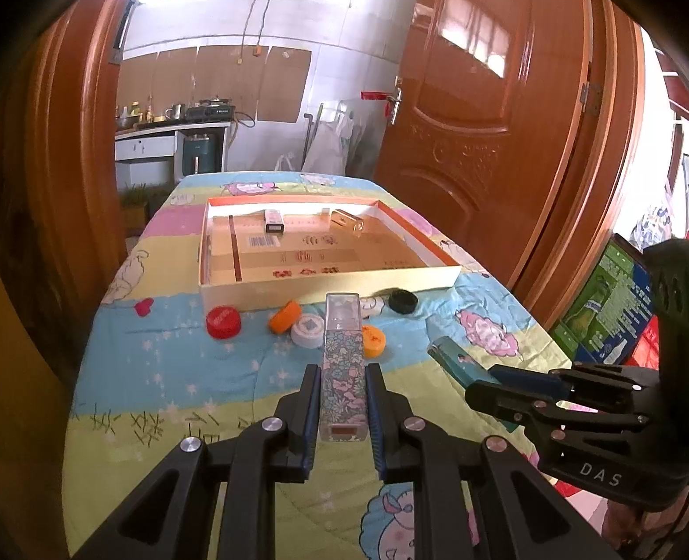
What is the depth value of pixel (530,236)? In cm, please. Roughly 55.3cm.
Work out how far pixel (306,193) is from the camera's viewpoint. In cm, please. Depth: 53.8cm.
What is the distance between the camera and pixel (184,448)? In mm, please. It's 57mm away.
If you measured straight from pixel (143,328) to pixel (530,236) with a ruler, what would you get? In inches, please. Around 29.6in.
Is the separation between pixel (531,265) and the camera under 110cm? yes
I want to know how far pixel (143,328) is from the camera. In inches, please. Maybe 7.1in.
